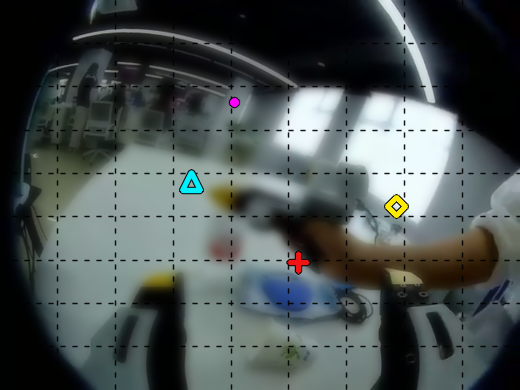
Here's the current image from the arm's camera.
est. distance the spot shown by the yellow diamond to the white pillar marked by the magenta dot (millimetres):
5197
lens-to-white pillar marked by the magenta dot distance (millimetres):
4743
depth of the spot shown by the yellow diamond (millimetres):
2058
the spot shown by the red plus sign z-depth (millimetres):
441
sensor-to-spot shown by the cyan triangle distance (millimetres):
614
